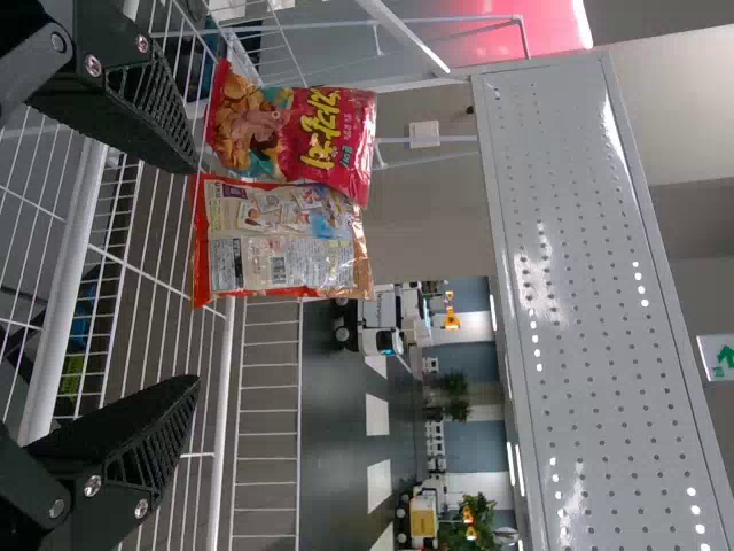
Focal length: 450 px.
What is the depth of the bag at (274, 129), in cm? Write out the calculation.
True size ~ 21.4 cm
Edges: (209, 115), (372, 150)
Size in the image = sqrt((372 - 209)**2 + (150 - 115)**2) = 167 px
Distance = focal length * true size / size in the image = 450 * 21.4 / 167 = 57.7 cm
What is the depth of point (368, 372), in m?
6.30
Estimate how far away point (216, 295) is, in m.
0.49
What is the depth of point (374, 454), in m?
6.15
